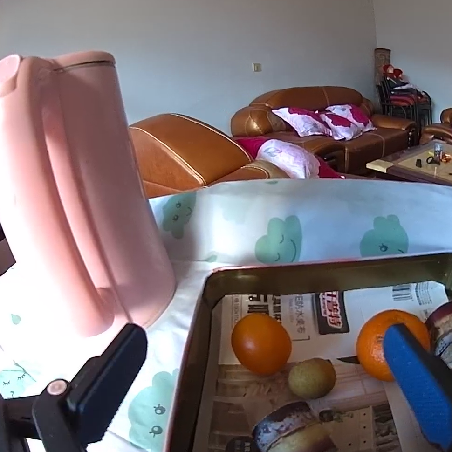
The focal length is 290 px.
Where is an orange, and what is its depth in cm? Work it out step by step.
Pixel: (260, 341)
Edges: (234, 325), (286, 362)
Apparent size = sqrt((286 - 234)^2 + (362 - 325)^2) = 64 px
Actual size: about 3.8 cm
Depth = focal length * actual size / apparent size = 290 * 3.8 / 64 = 17.2 cm
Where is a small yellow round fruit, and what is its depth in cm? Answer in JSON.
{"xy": [312, 379], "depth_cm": 14.6}
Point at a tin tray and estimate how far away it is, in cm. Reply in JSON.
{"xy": [394, 270], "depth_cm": 20.2}
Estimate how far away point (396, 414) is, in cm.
13.4
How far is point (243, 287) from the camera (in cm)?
20.9
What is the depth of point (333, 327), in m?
0.198
